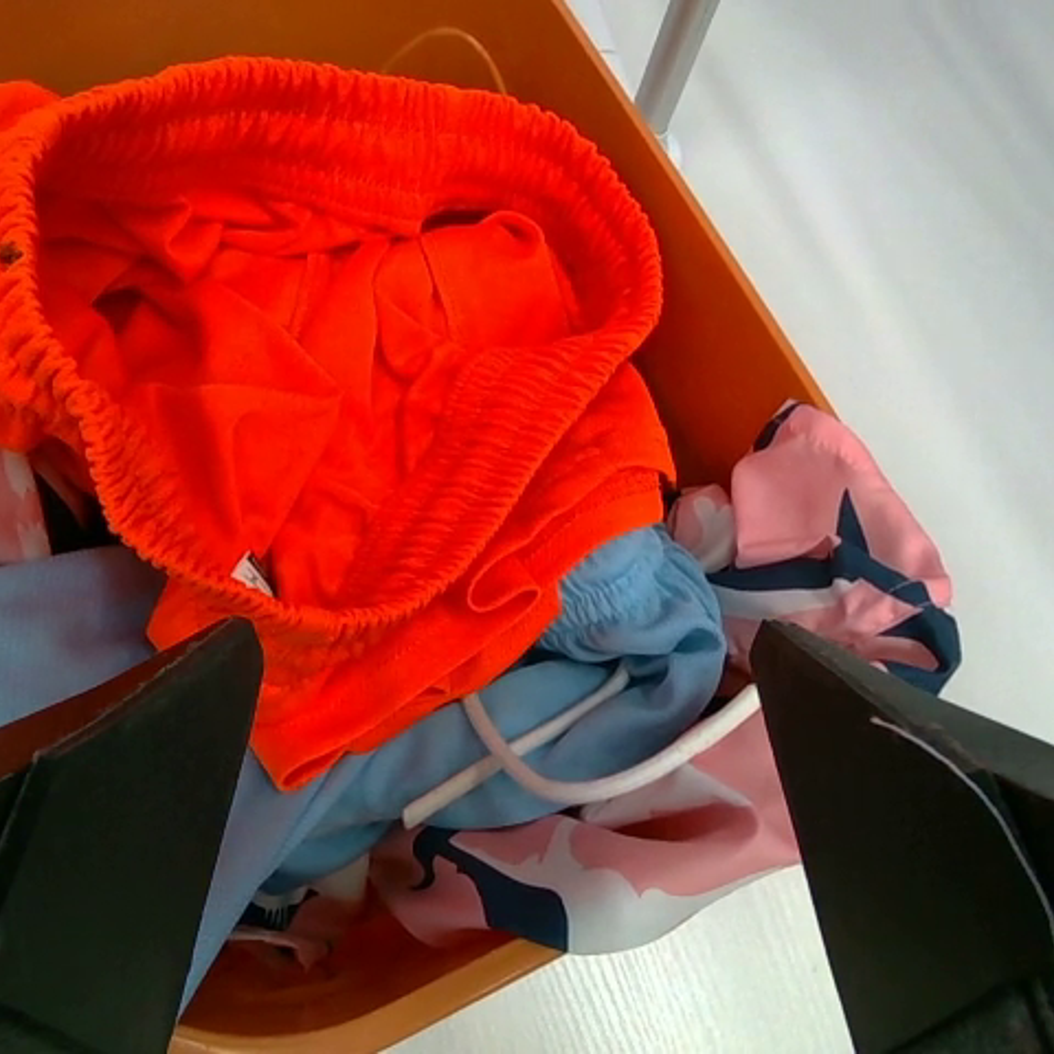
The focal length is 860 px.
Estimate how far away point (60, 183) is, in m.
0.219
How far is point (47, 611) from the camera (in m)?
0.233
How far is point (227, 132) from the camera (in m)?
0.255
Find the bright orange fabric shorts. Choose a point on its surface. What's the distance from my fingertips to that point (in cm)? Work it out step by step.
Where the fingertips would meet: at (510, 646), depth ≈ 14.9 cm
Bright orange fabric shorts: at (321, 312), depth ≈ 29.6 cm
Ahead = object depth - fingertip depth = 29.6 - 14.9 = 14.7 cm
Right of the fingertips ≈ -6.7 cm
Down from the fingertips ≈ -9.6 cm
Straight-line distance = √(ahead² + right² + down²) = √(14.7² + (-6.7)² + (-9.6)²) = 18.8 cm
